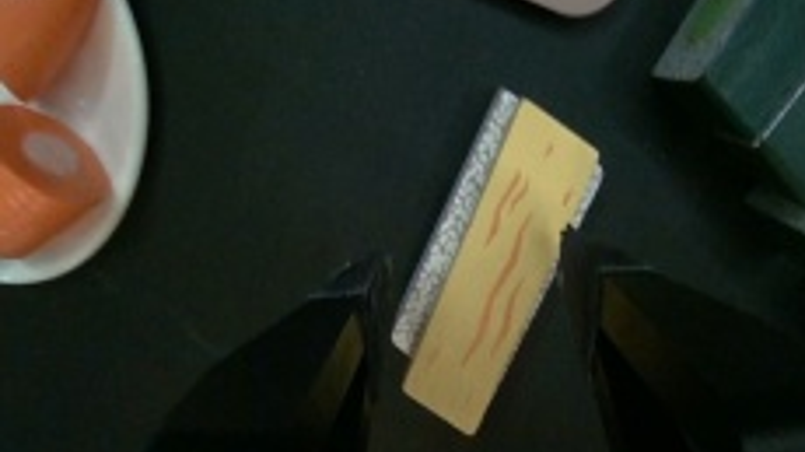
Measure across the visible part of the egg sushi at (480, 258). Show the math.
Real span ≈ 3.3 cm
Opposite edges: (435, 236), (544, 290)
Span in pixels = √((544 − 435)² + (290 − 236)²) = 122 px
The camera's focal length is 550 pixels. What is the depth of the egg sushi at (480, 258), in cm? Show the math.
Distance = focal length × real span ÷ span in pixels = 550 × 3.3 ÷ 122 = 14.9 cm
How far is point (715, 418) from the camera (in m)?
0.076
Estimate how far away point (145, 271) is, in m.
0.184
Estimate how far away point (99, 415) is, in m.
0.192
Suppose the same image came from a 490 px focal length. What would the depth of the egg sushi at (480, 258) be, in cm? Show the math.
Distance = focal length × real span ÷ span in pixels = 490 × 3.3 ÷ 122 = 13.3 cm
